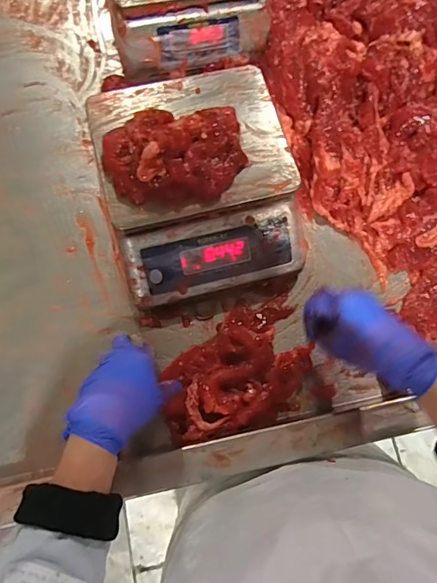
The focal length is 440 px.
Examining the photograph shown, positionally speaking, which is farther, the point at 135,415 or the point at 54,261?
the point at 54,261

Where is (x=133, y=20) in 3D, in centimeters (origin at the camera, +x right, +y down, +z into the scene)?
(-11.7, -37.3, 59.6)

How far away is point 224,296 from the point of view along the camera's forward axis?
57.9cm

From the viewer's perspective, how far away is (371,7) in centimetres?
64.3

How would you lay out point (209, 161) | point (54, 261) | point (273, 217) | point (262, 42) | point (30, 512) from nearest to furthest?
point (30, 512) < point (209, 161) < point (273, 217) < point (54, 261) < point (262, 42)

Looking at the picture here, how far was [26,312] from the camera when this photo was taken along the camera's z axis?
0.57 metres

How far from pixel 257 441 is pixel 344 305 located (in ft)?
0.59

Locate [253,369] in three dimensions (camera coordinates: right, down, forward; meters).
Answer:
(0.042, 0.094, 0.529)

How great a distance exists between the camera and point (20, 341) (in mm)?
558

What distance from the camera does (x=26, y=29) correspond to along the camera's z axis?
2.269 feet

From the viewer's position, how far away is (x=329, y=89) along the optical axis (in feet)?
2.05

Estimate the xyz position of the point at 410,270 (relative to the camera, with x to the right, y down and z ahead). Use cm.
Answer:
(25.8, -2.9, 58.6)

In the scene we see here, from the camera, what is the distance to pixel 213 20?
0.62 m

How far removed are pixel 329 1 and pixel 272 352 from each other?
55.2cm

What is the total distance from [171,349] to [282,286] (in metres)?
0.17

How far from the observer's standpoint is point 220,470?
0.48 meters

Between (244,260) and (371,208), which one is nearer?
(244,260)

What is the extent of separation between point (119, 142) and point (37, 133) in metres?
0.24

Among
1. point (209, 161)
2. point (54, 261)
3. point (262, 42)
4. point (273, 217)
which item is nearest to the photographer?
point (209, 161)

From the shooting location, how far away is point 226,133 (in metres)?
0.49

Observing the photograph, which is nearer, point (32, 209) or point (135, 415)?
point (135, 415)

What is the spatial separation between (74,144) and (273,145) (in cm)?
30.1

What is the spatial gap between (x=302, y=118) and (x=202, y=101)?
176mm
